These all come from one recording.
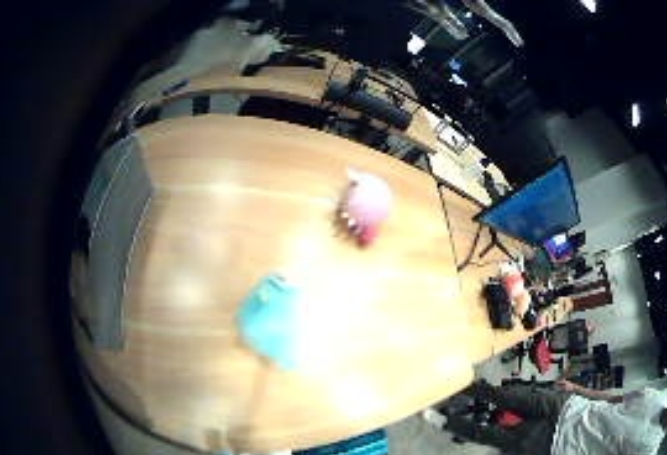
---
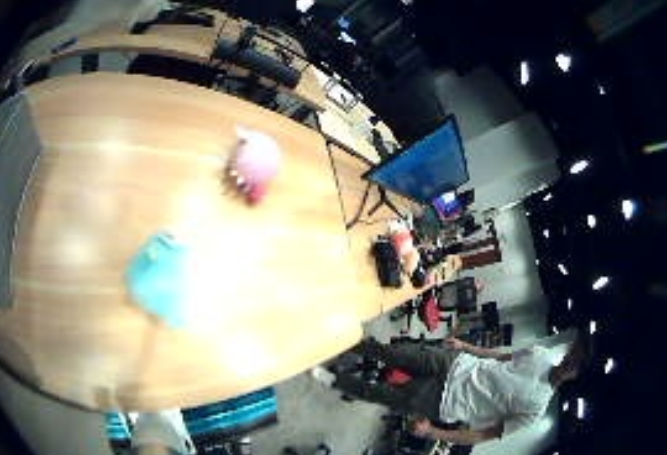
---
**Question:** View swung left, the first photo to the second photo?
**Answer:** no

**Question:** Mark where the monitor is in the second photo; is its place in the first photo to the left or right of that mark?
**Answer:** right

